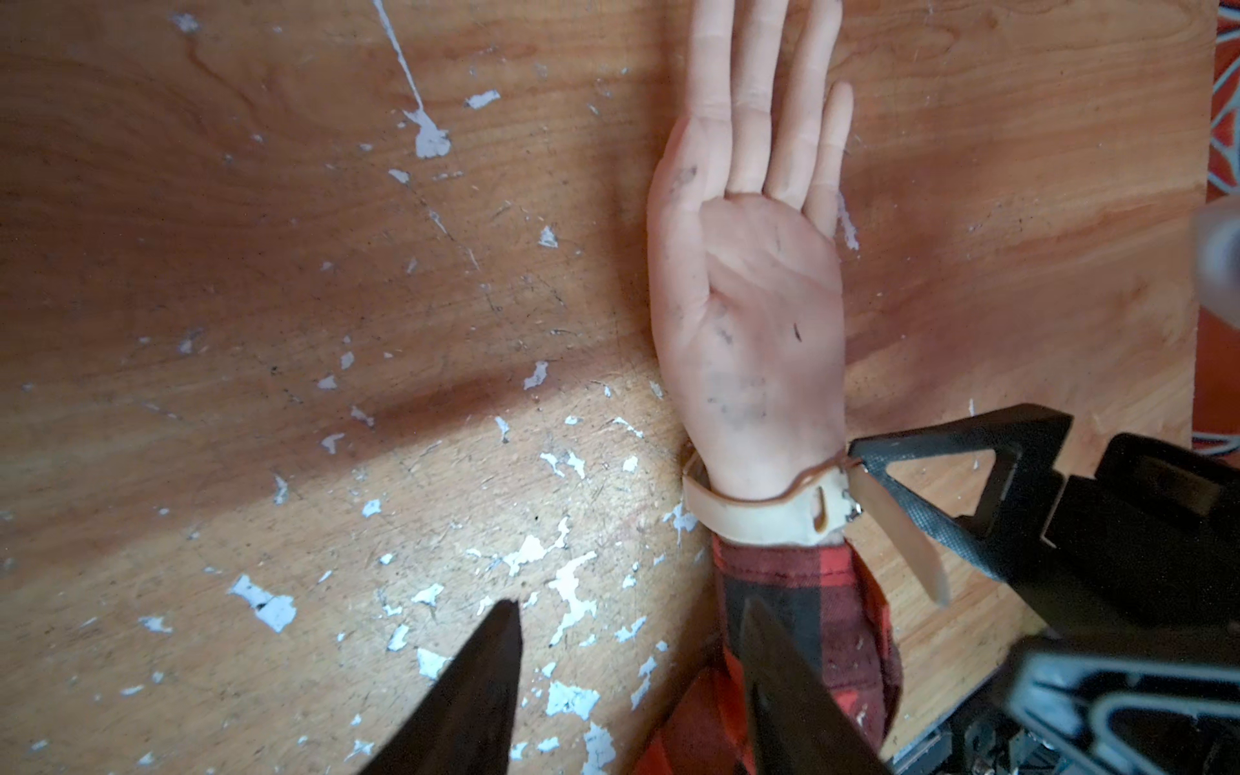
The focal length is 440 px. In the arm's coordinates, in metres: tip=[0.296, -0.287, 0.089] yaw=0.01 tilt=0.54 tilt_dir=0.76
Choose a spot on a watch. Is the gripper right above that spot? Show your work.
Watch: at (759, 521)
Going straight down, the gripper lands at: (549, 501)
Gap right in the picture ≈ 0.069 m
Gap up in the picture ≈ -0.007 m
Picture right, in the arm's axes = (cos(yaw), sin(yaw)) = (cos(0.01), sin(0.01)) = (1.000, 0.010)
Picture up, in the arm's axes = (-sin(yaw), cos(yaw)) = (-0.010, 1.000)
Move = gap right × picture right + gap up × picture up = 0.069 × (1.000, 0.010) + (-0.007) × (-0.010, 1.000) = (0.069, -0.006) m
Target = tip + move = (0.296, -0.287) + (0.069, -0.006) = (0.365, -0.293) m
Length of the move = √(0.069² + (-0.006)²) = 0.069 m
Lined up (within 0.02 m)? 0.069 ≥ 0.02, so no
